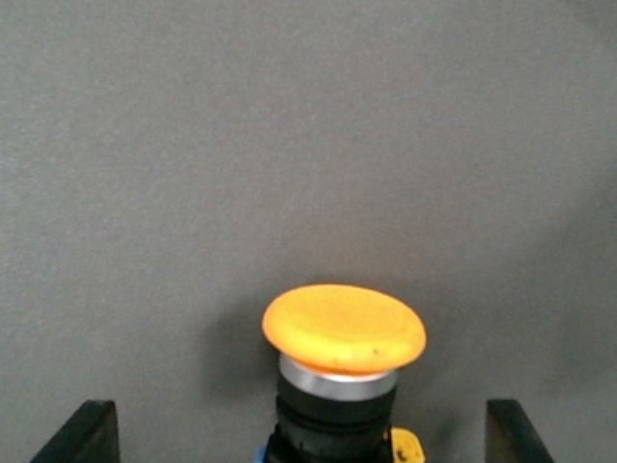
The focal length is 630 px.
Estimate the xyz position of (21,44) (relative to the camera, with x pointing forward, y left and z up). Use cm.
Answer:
(15.9, 7.3, 4.8)

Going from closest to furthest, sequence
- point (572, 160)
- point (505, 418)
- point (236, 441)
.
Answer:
1. point (505, 418)
2. point (572, 160)
3. point (236, 441)

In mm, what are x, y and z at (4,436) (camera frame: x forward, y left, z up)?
(184, 87, -58)

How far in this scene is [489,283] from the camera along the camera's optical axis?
0.17 m

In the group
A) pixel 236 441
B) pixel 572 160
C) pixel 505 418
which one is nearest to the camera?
pixel 505 418

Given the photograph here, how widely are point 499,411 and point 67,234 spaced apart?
0.386ft

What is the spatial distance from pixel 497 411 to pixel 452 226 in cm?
4.8

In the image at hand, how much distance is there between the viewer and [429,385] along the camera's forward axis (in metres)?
0.17

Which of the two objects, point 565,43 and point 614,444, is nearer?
point 565,43

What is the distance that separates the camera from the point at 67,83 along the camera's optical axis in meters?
0.16

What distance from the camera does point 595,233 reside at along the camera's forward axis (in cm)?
16.3

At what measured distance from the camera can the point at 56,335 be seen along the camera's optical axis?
0.18 meters

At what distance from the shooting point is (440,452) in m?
0.18

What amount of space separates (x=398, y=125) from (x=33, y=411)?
0.13 m

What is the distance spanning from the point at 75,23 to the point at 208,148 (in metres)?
0.05

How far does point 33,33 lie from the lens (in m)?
0.16

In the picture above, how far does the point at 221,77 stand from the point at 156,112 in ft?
0.06

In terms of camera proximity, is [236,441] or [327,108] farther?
[236,441]

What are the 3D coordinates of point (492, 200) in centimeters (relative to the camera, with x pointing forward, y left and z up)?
(16.2, -4.8, 0.8)

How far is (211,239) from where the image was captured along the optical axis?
0.17 meters

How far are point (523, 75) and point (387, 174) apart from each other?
0.139ft

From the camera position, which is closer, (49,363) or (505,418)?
(505,418)

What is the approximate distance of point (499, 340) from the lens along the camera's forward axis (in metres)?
0.17
